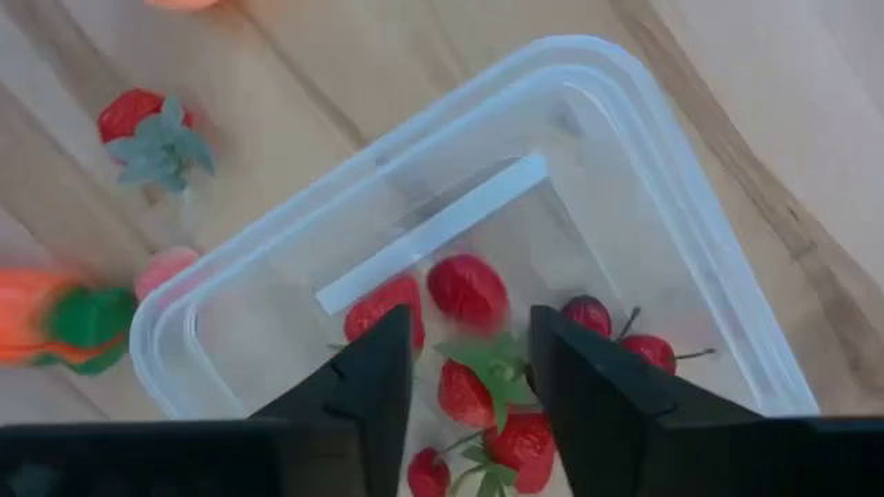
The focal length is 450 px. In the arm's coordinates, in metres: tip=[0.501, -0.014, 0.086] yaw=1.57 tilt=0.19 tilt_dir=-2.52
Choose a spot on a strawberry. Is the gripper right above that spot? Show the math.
Strawberry: at (145, 131)
Going straight down, the gripper lands at: (487, 246)
Gap right in the image ≈ -0.137 m
Gap up in the image ≈ 0.049 m
Image right, in the arm's axes = (cos(yaw), sin(yaw)) = (cos(1.57), sin(1.57)) = (0.001, 1.000)
Image up, in the arm's axes = (-sin(yaw), cos(yaw)) = (-1.000, 0.001)
Move = gap right * image right + gap up * image up = -0.137 * (0.001, 1.000) + 0.049 * (-1.000, 0.001) = (-0.049, -0.137) m
Target = tip + move = (0.501, -0.014) + (-0.049, -0.137) = (0.452, -0.151) m
Distance to move = sqrt((-0.049)^2 + (-0.137)^2) = 0.145 m
Lined up (within 0.02 m)? 0.145 >= 0.02, so no
